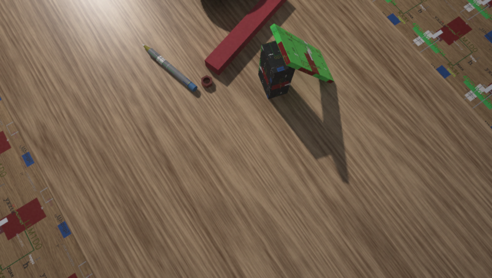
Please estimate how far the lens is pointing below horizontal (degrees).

74 degrees

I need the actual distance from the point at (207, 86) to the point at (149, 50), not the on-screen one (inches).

4.3 inches

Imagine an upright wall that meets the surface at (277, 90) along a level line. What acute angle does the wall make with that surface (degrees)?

0 degrees

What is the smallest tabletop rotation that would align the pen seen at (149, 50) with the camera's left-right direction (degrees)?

42 degrees

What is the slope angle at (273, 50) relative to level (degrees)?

0 degrees

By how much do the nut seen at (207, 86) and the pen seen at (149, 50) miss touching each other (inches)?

0.3 inches

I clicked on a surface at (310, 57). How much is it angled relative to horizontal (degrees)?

50 degrees

